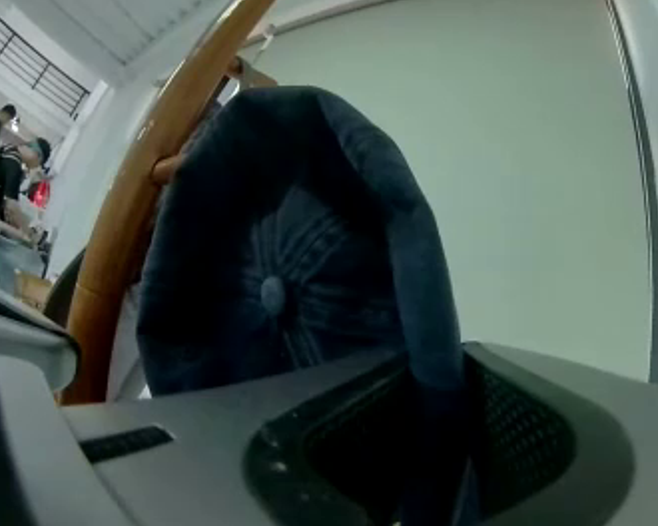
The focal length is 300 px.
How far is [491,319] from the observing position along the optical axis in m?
0.583

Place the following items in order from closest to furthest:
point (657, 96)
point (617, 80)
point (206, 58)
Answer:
point (206, 58)
point (657, 96)
point (617, 80)

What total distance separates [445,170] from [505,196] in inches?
7.20

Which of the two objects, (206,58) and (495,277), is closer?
(206,58)

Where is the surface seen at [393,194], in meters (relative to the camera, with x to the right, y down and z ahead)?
(0.020, -0.022, 0.095)

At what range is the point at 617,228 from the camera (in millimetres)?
433

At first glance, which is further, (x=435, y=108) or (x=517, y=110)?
(x=435, y=108)

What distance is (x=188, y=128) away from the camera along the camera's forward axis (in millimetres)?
212

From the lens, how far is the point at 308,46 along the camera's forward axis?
1332 mm

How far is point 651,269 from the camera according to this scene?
1.232 ft

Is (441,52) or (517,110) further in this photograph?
(441,52)

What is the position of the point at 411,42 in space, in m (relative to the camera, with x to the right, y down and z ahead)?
(0.259, -0.825, 0.920)

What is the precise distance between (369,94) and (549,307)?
2.953ft

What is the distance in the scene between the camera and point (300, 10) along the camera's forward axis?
1387 mm

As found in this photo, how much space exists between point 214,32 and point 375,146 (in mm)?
215

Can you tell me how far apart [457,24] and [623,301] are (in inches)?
41.94

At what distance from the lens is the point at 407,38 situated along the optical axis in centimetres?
93.9

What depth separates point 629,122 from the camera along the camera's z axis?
42.5 centimetres

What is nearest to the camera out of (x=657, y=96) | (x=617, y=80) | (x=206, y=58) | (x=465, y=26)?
(x=206, y=58)

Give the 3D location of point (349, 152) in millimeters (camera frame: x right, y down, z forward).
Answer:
(6, -39, 105)

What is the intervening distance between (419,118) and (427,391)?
35.24 inches

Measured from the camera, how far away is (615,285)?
16.68 inches

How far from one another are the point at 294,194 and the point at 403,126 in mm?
834
